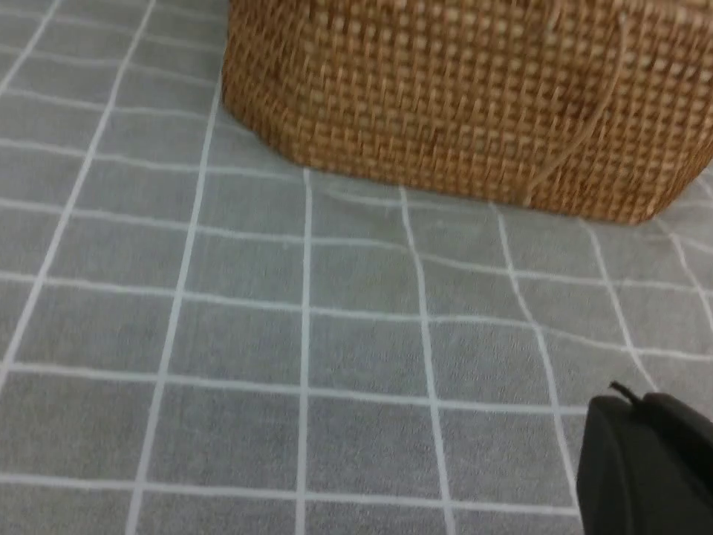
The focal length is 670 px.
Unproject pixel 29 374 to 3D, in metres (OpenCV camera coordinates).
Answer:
(-0.107, 0.035, 0.222)

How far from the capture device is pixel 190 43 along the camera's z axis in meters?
0.406

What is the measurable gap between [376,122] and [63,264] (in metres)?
0.145

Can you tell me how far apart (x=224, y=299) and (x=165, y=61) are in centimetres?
18.5

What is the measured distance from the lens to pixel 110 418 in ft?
0.712

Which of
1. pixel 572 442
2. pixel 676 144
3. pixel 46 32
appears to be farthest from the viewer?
pixel 46 32

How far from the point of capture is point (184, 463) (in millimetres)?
212

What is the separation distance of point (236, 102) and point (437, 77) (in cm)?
11.5

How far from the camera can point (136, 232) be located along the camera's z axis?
282 millimetres

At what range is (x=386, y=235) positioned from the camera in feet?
1.043

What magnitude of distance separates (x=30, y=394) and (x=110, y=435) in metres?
0.030

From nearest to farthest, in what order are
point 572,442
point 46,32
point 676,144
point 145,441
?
point 145,441
point 572,442
point 676,144
point 46,32

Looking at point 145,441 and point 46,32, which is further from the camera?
point 46,32

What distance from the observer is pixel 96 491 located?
0.199m

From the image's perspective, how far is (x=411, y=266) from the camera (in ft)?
1.006

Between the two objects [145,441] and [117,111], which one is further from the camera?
[117,111]

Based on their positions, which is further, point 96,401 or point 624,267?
point 624,267

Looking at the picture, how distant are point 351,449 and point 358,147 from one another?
148 mm

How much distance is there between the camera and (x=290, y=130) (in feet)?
1.067

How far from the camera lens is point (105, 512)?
195 mm

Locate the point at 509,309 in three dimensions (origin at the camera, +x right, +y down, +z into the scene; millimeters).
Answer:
(69, 19, 301)

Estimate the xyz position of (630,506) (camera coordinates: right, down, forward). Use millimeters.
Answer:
(35, 31, 86)

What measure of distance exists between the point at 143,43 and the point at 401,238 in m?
0.199
